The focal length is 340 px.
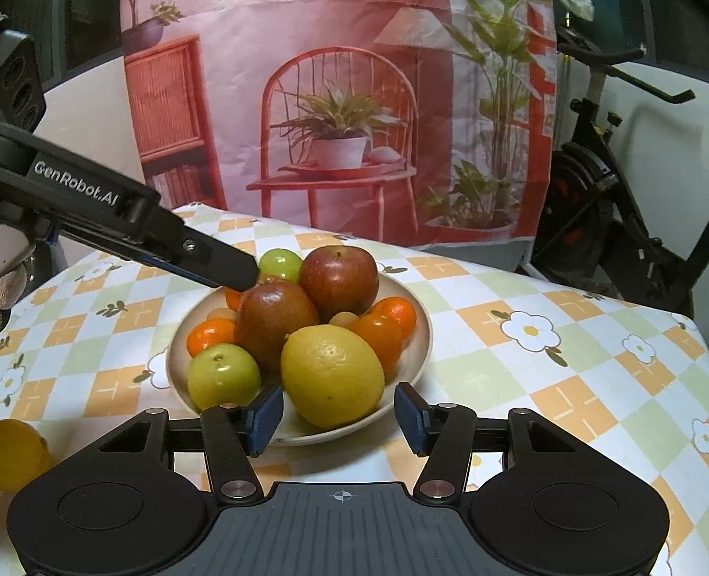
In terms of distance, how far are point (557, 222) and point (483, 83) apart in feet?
1.88

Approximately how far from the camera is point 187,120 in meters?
0.69

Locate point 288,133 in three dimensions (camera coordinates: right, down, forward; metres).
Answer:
(-0.162, -0.392, 0.779)

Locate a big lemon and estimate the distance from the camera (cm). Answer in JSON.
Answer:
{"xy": [332, 374], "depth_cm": 16.4}

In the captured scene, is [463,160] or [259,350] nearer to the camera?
[259,350]

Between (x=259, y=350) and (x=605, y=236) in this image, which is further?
(x=605, y=236)

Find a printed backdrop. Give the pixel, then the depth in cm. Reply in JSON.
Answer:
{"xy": [340, 130], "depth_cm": 80.3}

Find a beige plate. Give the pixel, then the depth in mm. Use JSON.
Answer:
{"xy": [422, 339], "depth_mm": 233}

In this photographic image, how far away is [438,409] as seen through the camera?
0.318ft

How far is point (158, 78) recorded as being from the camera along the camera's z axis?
60.5 cm

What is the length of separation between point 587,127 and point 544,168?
0.760 feet

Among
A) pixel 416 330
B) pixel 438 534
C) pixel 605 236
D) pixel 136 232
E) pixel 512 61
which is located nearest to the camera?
pixel 438 534

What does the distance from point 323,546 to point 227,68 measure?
2.908 ft

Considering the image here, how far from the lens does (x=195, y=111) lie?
68.1 centimetres

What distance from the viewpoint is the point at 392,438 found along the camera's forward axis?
0.19 meters

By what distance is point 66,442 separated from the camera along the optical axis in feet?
0.54

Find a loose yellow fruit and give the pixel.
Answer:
[15, 451]

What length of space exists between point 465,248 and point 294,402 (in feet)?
3.32

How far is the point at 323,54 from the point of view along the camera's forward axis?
68.5cm

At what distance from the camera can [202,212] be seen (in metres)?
0.57

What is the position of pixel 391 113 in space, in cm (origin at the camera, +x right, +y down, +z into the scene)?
(10.0, -46.2, 80.4)
